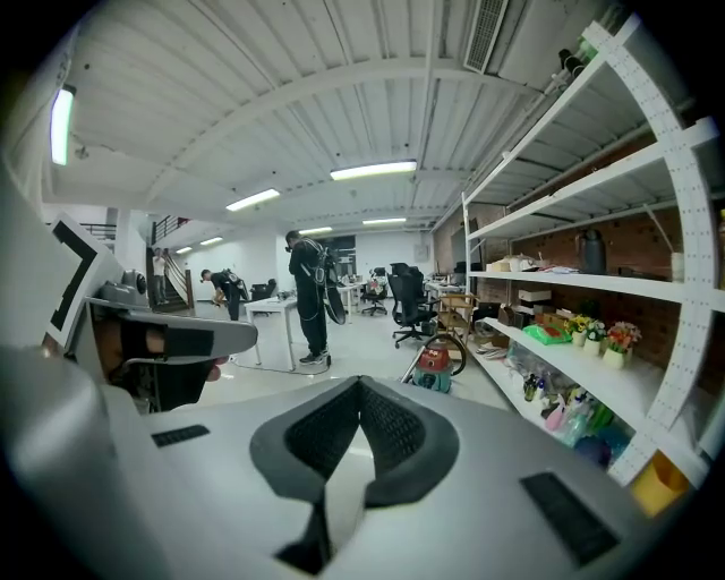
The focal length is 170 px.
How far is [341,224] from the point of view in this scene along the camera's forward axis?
5.002 meters

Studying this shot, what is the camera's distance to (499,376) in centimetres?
111.5

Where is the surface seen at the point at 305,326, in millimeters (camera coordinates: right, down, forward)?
(-640, 388, 1878)

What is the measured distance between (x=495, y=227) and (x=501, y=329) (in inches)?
32.96

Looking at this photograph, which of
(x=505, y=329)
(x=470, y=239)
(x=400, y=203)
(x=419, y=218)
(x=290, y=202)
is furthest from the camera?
(x=419, y=218)

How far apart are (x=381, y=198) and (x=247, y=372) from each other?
437.9 cm

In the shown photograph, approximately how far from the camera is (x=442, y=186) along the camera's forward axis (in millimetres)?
3172

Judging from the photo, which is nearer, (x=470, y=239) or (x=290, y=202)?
(x=470, y=239)

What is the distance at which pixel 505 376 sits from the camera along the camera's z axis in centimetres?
108.2

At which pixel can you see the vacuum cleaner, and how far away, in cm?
(436, 366), 111.7 cm

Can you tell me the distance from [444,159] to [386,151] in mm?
988

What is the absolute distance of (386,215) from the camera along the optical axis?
4701mm

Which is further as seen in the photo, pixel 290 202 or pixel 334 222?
pixel 334 222

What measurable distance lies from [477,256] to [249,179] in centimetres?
383.8

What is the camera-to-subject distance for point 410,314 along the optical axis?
7.191 feet

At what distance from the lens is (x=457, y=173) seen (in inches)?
97.39

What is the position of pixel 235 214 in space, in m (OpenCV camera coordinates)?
(-3.381, -2.092, 3.737)

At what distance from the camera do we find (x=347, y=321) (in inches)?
146.32
